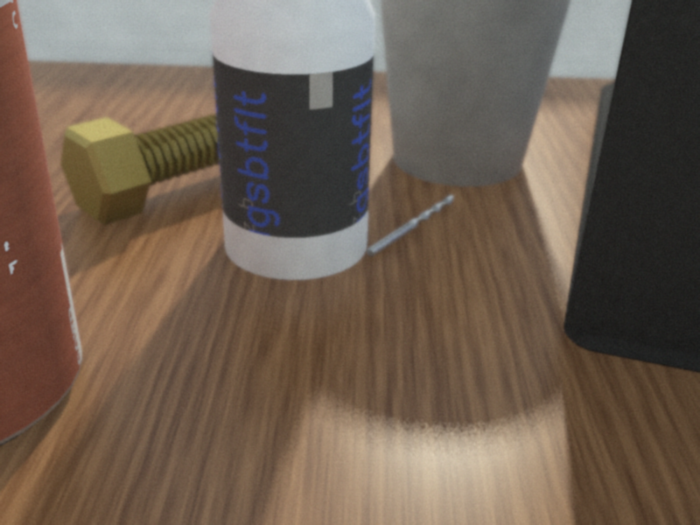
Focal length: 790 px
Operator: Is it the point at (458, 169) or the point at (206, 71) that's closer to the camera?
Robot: The point at (458, 169)
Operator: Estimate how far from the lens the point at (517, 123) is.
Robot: 30.1 cm
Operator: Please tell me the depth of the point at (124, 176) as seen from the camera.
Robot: 26.7 cm
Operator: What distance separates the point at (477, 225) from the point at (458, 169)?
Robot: 3.3 cm
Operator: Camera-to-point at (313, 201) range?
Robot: 23.6 cm
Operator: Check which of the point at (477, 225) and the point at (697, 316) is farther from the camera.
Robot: The point at (477, 225)
